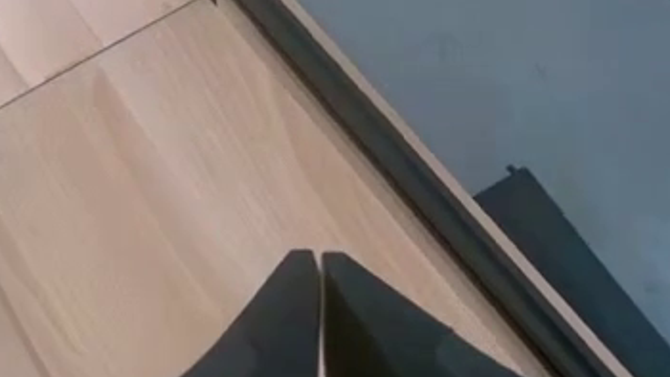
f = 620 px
In the depth comparison of the point at (37, 234) and the point at (471, 106), the closer one is the point at (37, 234).
Depth comparison of the point at (67, 188) and the point at (607, 192): the farther is the point at (607, 192).
The point at (602, 188) is at a depth of 140.8 centimetres.
The vector from the point at (602, 188) to the point at (607, 192) has a length of 1.4 centimetres.
The estimated depth of the point at (12, 337) from the camera is 34.5 centimetres.
